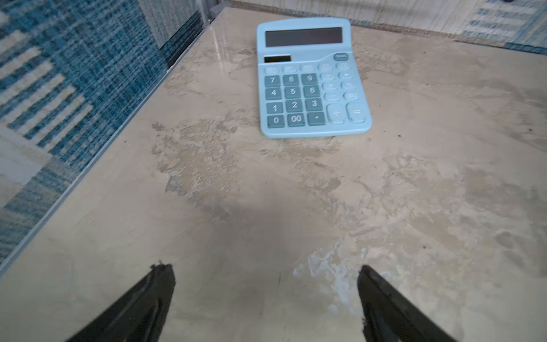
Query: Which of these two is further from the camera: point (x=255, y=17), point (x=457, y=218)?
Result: Point (x=255, y=17)
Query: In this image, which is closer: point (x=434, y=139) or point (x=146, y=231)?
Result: Point (x=146, y=231)
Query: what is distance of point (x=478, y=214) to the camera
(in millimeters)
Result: 161 millimeters
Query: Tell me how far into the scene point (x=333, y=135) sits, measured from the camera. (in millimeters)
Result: 194 millimeters
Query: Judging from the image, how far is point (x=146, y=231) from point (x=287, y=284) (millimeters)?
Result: 125 millimeters
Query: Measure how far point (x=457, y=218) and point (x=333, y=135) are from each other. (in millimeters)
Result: 121 millimeters
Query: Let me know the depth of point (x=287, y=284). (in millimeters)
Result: 142 millimeters
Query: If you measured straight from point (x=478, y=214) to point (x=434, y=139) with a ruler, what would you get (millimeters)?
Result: 74 millimeters
